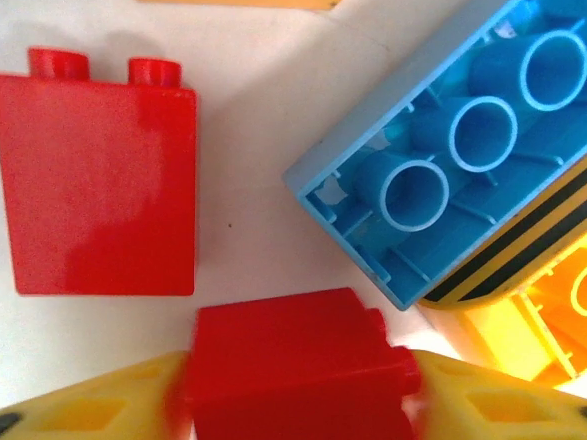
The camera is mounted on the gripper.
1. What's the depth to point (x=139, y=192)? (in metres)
0.068 metres
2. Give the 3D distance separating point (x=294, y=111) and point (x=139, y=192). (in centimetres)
3.6 centimetres
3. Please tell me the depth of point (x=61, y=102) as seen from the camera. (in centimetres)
6.3 centimetres
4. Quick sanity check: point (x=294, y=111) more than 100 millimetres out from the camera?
No
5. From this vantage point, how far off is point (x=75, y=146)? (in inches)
2.5 inches
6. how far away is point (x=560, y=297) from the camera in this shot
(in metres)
0.085 metres
